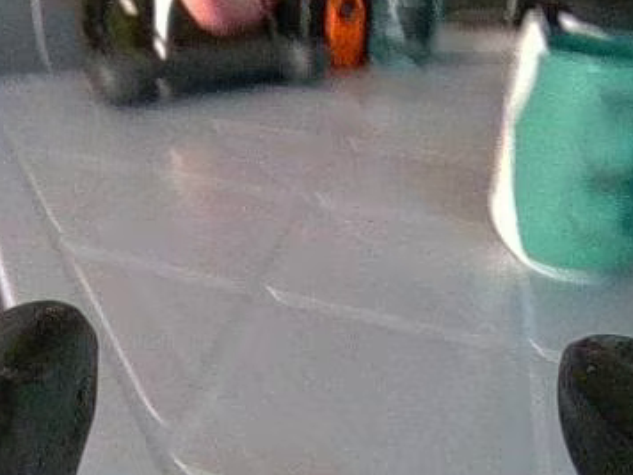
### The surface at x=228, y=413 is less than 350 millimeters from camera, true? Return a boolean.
True

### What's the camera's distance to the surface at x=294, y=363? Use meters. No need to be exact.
Approximately 0.26 meters

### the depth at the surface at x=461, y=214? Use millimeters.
Approximately 393 millimeters

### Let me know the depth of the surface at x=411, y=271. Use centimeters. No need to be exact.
Approximately 33 centimeters

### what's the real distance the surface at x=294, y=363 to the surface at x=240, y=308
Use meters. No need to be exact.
Approximately 0.04 meters

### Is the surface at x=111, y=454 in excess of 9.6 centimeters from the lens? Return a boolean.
True

